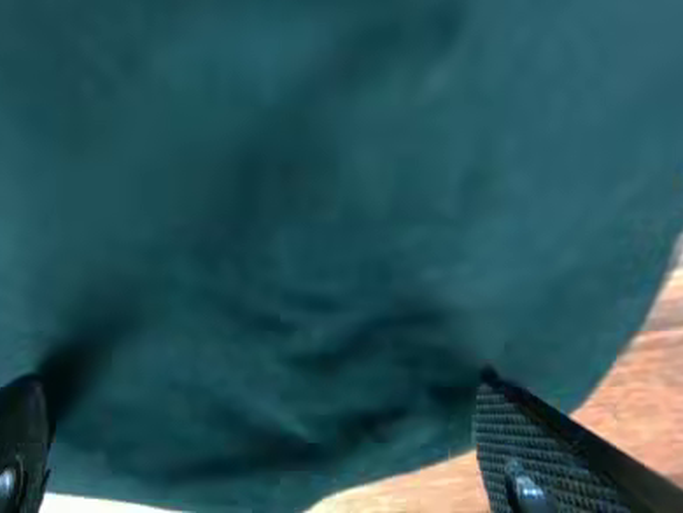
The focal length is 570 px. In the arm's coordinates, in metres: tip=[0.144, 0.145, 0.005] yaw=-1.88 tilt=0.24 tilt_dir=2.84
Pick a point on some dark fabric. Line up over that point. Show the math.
Dark fabric: at (317, 121)
Spot straight below the gripper: (274, 346)
Error right in the picture ≈ 0.006 m
Error up in the picture ≈ 0.045 m
Picture right, in the arm's axes = (cos(yaw), sin(yaw)) = (cos(-1.88), sin(-1.88)) = (-0.304, -0.953)
Picture up, in the arm's axes = (-sin(yaw), cos(yaw)) = (0.953, -0.304)
Move = error right * picture right + error up * picture up = 0.006 * (-0.304, -0.953) + 0.045 * (0.953, -0.304) = (0.041, -0.019) m
Goal = tip + move = (0.144, 0.145) + (0.041, -0.019) = (0.185, 0.126) m
Distance to move = sqrt(0.041^2 + (-0.019)^2) = 0.045 m
Lined up before the move (within 0.02 m)? 0.045 >= 0.02, so no
